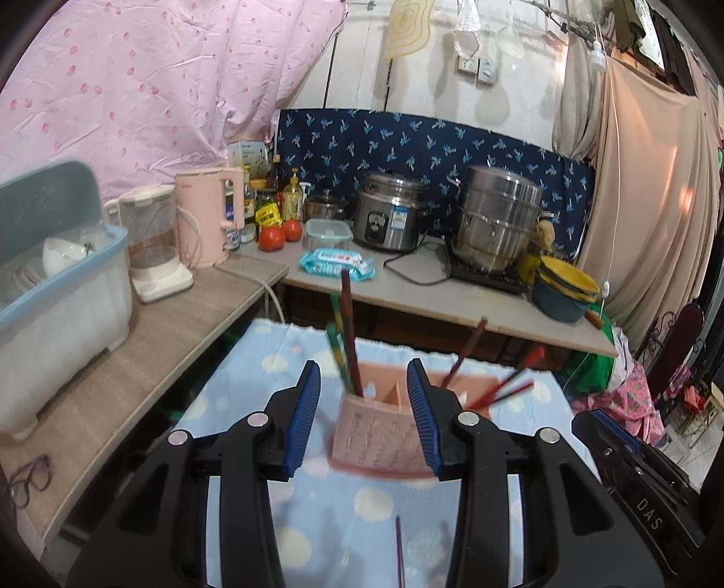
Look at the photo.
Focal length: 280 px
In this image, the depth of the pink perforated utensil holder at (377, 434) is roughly 26 cm.
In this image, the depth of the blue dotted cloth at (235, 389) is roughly 38 cm.
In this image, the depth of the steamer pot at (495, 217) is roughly 74 cm.
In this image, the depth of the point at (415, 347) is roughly 85 cm.
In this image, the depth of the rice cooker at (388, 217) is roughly 88 cm.
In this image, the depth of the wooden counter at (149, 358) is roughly 34 cm.
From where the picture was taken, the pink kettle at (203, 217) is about 57 cm away.
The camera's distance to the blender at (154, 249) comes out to 46 cm.
